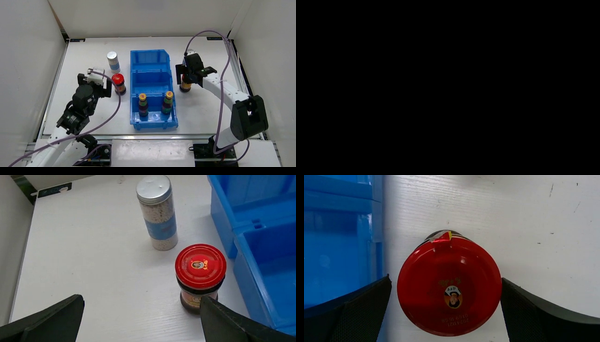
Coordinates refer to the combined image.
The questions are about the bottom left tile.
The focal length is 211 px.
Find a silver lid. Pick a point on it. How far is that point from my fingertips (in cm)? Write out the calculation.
Where the fingertips would meet: at (140, 300), depth ≈ 14.9 cm
Silver lid: at (153, 187), depth ≈ 33.5 cm
Ahead = object depth - fingertip depth = 33.5 - 14.9 = 18.6 cm
Right of the fingertips ≈ 1.5 cm
Down from the fingertips ≈ -15.8 cm
Total distance = √(ahead² + right² + down²) = √(18.6² + 1.5² + (-15.8)²) = 24.5 cm
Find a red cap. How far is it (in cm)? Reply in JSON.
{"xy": [200, 276], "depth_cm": 26.6}
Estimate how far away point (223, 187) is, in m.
0.419
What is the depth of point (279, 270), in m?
0.382
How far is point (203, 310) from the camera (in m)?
0.140
